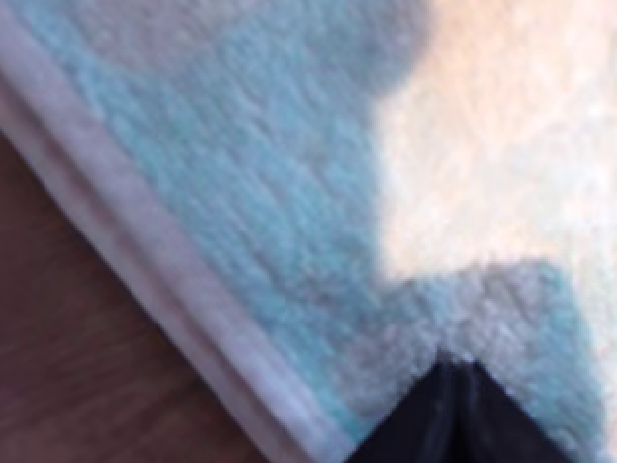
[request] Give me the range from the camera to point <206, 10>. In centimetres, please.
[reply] That's 11.9 cm.
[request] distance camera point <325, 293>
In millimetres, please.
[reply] 117 mm.
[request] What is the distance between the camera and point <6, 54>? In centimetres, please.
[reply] Roughly 11.6 cm from the viewpoint.
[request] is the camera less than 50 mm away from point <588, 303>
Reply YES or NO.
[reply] NO.
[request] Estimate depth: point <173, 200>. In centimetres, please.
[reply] It's about 11.6 cm away.
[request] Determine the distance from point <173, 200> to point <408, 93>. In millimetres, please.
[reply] 34 mm or so.
